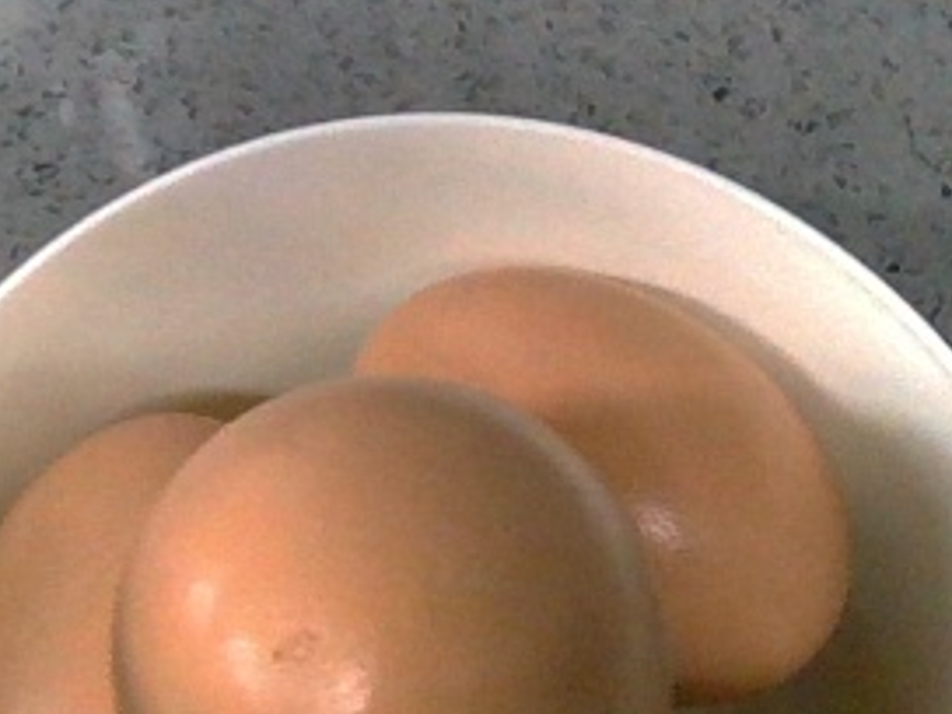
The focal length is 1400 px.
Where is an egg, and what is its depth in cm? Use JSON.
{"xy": [393, 663], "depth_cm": 8.7}
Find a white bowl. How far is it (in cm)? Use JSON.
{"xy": [222, 271], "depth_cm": 15.4}
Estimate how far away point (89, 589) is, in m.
0.132
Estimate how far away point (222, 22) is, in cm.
22.5
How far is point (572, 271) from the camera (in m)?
0.149
